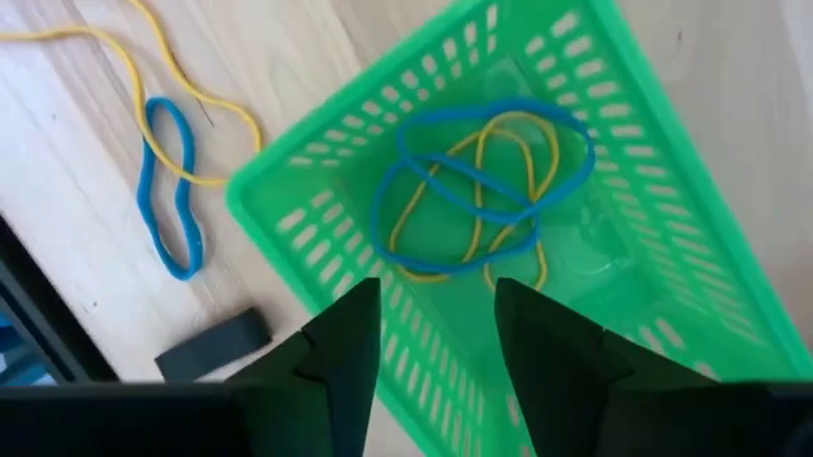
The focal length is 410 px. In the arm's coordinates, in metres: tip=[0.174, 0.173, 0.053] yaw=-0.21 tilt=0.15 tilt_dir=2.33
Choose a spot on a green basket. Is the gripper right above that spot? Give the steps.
Green basket: at (656, 272)
Spot straight below the gripper: (449, 232)
Gap right in the image ≈ 0.082 m
Gap up in the image ≈ -0.013 m
Image right, in the arm's axes = (cos(yaw), sin(yaw)) = (cos(-0.21), sin(-0.21)) = (0.978, -0.208)
Image up, in the arm's axes = (-sin(yaw), cos(yaw)) = (0.208, 0.978)
Move = gap right × image right + gap up × image up = 0.082 × (0.978, -0.208) + (-0.013) × (0.208, 0.978) = (0.077, -0.030) m
New position = tip + move = (0.174, 0.173) + (0.077, -0.030) = (0.251, 0.143) m
Distance to move = √(0.077² + (-0.030)²) = 0.083 m
Lined up (within 0.02 m)? 0.083 ≥ 0.02, so no
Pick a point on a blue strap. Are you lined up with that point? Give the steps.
Blue strap: at (182, 273)
Spot straight below the gripper: (449, 232)
Gap right in the image ≈ -0.118 m
Gap up in the image ≈ -0.022 m
Image right, in the arm's axes = (cos(yaw), sin(yaw)) = (cos(-0.21), sin(-0.21)) = (0.978, -0.208)
Image up, in the arm's axes = (-sin(yaw), cos(yaw)) = (0.208, 0.978)
Move = gap right × image right + gap up × image up = -0.118 × (0.978, -0.208) + (-0.022) × (0.208, 0.978) = (-0.120, 0.003) m
New position = tip + move = (0.174, 0.173) + (-0.120, 0.003) = (0.054, 0.176) m
Distance to move = √((-0.120)² + 0.003²) = 0.120 m
Lined up (within 0.02 m)? 0.120 ≥ 0.02, so no
